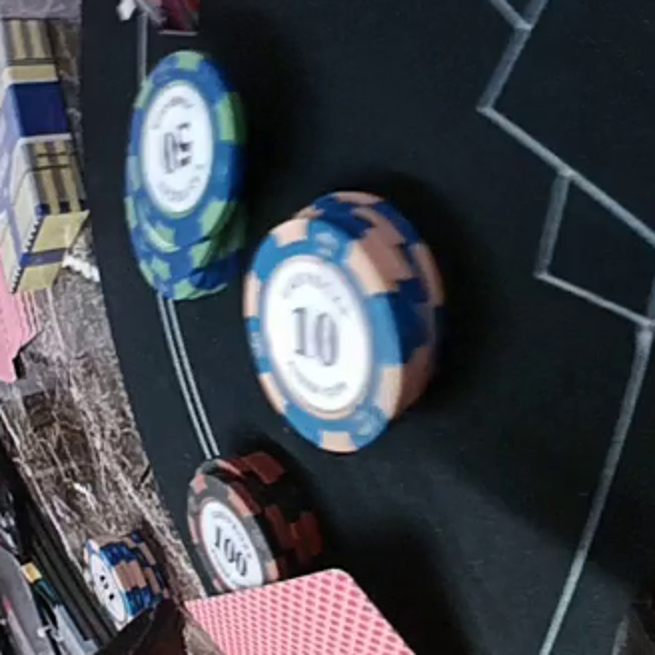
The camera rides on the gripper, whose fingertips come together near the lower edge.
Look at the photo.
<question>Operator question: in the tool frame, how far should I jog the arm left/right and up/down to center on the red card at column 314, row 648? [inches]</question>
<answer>left by 0.8 / down by 1.7</answer>
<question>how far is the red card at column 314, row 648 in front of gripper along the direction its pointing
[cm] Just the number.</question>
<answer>3.0</answer>
